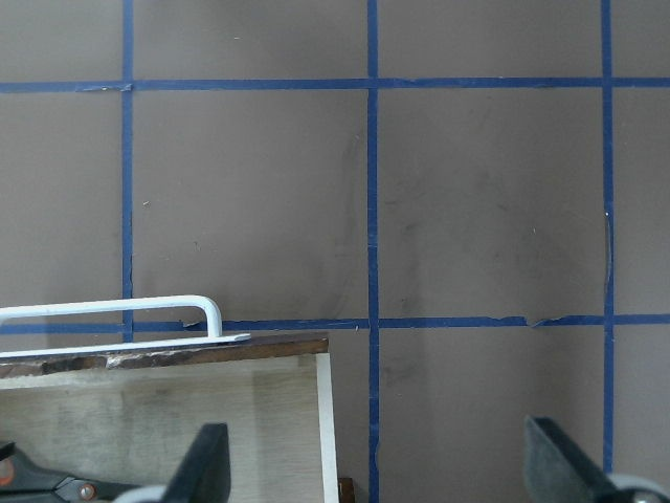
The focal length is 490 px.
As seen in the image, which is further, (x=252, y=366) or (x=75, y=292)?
(x=75, y=292)

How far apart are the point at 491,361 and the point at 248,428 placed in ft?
0.819

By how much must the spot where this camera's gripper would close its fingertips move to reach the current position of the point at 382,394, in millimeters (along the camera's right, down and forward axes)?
(33, 81, 318)

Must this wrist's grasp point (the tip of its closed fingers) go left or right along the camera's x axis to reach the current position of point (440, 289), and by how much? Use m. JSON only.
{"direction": "right", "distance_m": 0.090}

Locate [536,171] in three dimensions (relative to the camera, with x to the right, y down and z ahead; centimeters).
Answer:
(19.6, -8.1, 47.7)

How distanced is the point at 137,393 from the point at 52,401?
0.063m

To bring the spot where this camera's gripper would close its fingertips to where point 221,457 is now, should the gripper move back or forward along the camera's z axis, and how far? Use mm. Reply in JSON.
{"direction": "back", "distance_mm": 25}

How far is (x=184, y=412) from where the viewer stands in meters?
0.361

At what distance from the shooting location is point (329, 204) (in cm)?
47.5

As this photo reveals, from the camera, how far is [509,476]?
1.581 feet

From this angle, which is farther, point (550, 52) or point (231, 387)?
point (550, 52)

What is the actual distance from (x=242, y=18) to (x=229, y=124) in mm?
103

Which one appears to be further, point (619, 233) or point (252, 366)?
point (619, 233)

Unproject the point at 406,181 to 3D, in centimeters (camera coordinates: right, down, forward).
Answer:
(6.9, -7.0, 47.5)

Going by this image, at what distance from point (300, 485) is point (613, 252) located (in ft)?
1.205

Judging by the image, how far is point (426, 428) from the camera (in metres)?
0.480

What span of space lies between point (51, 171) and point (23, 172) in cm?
2.8

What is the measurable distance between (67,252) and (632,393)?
1.885ft

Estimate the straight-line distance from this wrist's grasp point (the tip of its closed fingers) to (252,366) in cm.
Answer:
21.9

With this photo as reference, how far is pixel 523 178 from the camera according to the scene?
47.7cm

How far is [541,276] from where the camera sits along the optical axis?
479 millimetres

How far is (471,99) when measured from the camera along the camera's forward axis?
1.557 ft

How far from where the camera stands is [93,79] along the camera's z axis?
0.469 m

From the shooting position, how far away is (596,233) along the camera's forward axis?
0.479 meters

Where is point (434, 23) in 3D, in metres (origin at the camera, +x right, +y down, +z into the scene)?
(0.096, -0.224, 0.473)
